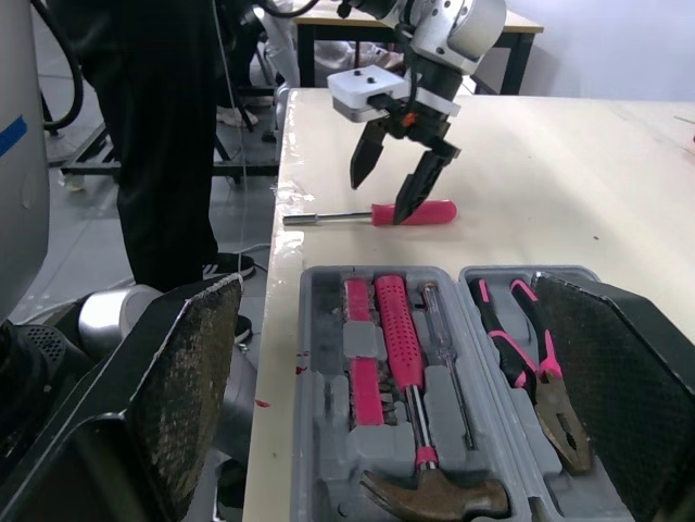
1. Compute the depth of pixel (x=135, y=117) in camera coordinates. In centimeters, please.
85.5 cm, roughly.
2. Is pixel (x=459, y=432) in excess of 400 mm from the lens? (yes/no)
no
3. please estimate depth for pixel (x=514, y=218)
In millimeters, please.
Its depth is about 439 mm.
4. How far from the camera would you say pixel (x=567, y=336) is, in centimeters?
Somewhere near 8.7 cm.
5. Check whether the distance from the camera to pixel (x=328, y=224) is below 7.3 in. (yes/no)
no
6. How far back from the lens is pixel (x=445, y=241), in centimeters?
40.2 cm or so.
